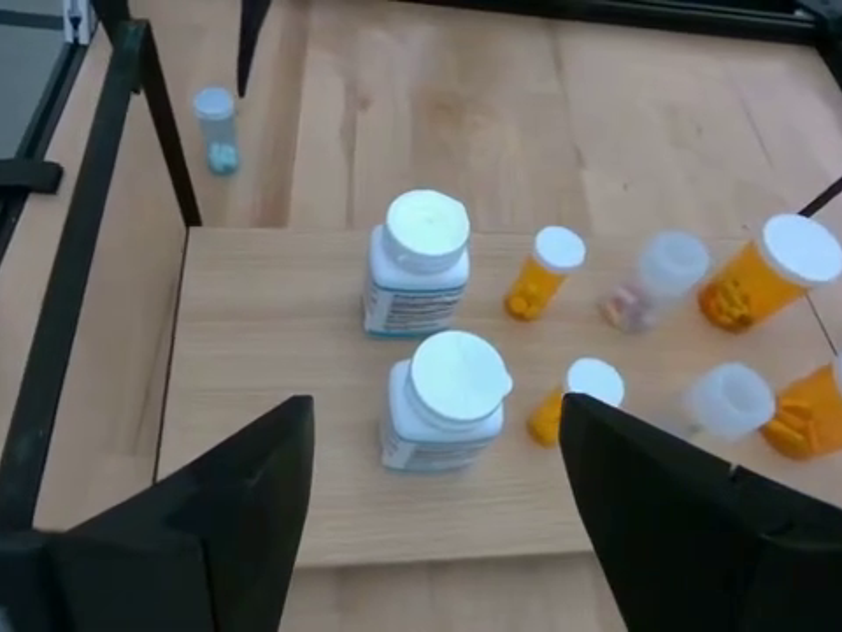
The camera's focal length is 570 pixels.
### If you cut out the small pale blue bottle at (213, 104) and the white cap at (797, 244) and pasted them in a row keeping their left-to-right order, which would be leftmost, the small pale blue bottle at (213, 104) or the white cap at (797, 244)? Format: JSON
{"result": "the small pale blue bottle"}

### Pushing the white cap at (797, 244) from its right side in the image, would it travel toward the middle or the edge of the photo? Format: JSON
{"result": "the middle"}

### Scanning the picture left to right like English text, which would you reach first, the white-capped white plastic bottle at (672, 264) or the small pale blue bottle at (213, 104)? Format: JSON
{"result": "the small pale blue bottle"}

